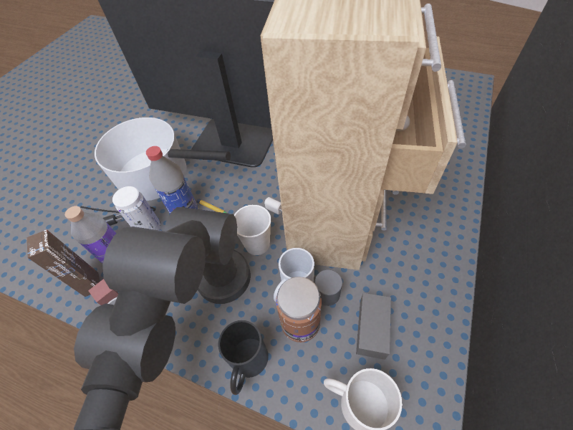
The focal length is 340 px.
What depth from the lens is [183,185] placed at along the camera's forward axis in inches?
29.64

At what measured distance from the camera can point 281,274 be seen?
2.096ft

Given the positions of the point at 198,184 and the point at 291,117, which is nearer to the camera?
the point at 291,117

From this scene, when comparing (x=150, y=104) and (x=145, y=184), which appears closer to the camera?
(x=145, y=184)

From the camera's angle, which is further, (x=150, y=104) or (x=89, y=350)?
(x=150, y=104)

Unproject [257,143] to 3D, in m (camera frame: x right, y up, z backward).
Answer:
(-0.084, 0.207, -0.976)

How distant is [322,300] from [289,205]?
22.4 cm

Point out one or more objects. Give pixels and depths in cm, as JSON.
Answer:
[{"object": "mug", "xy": [241, 350], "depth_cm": 65.4}, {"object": "cup", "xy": [253, 226], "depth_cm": 78.2}, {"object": "monitor", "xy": [201, 67], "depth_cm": 77.9}, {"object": "block", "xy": [102, 293], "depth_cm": 70.4}]

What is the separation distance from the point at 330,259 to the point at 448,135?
1.185 feet

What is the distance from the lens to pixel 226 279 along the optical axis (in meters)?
0.685

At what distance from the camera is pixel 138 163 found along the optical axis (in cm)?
96.7

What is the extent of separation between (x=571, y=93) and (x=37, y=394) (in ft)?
6.276

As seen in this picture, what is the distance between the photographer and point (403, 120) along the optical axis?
42.3 centimetres

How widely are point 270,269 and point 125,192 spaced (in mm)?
359

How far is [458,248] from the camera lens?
0.755 meters

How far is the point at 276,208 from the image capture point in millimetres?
812

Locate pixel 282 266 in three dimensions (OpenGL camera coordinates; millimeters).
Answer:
(-8, -104, -679)

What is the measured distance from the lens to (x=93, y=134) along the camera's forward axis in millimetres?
1061
